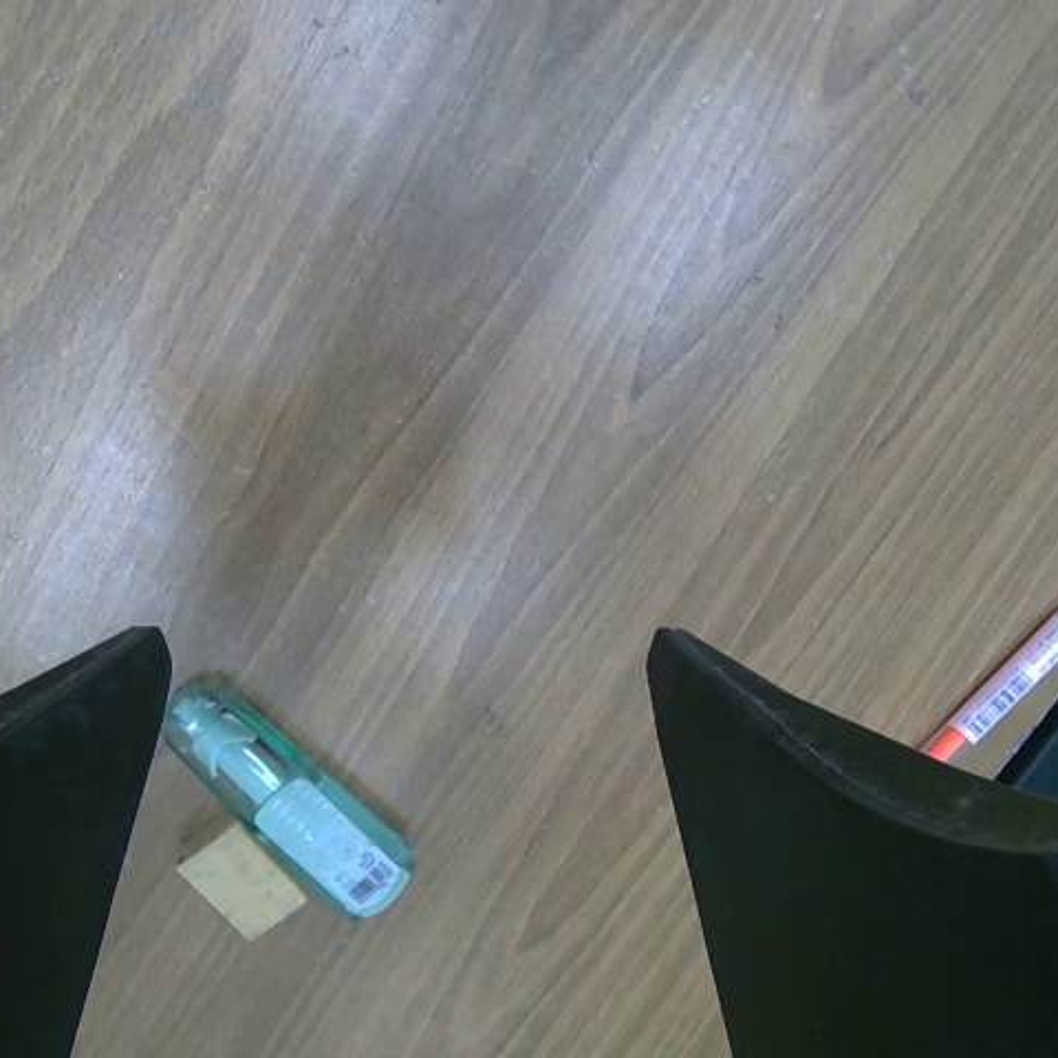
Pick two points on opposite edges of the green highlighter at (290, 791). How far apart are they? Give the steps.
True span ≈ 2.5 cm
Opposite edges: (254, 833), (315, 763)
Span in the image = √((315 − 254)² + (833 − 763)²) = 93 px
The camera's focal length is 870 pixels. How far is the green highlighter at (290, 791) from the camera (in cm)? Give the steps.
Distance from the camera = focal length × true span / span in the image = 870 × 2.5 / 93 = 23.4 cm
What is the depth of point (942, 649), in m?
0.27
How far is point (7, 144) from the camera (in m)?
0.20
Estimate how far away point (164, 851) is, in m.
0.25
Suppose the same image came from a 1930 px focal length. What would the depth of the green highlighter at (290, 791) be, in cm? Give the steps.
Distance from the camera = focal length × true span / span in the image = 1930 × 2.5 / 93 = 51.9 cm
